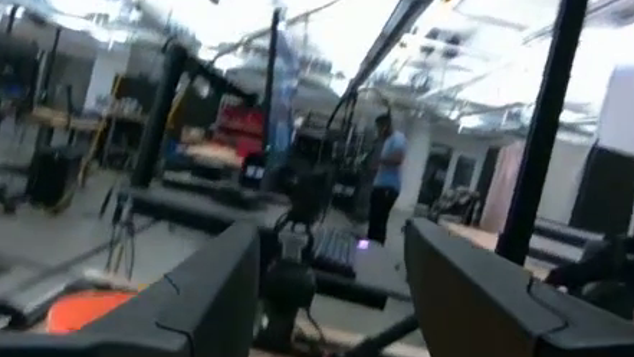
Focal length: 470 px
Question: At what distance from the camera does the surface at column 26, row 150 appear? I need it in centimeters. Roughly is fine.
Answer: Looks like 436 centimeters.

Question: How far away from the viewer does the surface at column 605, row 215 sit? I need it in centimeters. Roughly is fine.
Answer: 271 centimeters, roughly.

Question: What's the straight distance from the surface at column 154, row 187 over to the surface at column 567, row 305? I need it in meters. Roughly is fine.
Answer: Just about 1.27 meters.

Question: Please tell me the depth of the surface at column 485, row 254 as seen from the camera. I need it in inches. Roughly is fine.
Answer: Somewhere near 3 inches.

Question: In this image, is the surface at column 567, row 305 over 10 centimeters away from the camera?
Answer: No.

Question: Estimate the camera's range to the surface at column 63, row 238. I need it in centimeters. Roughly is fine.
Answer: Roughly 345 centimeters.

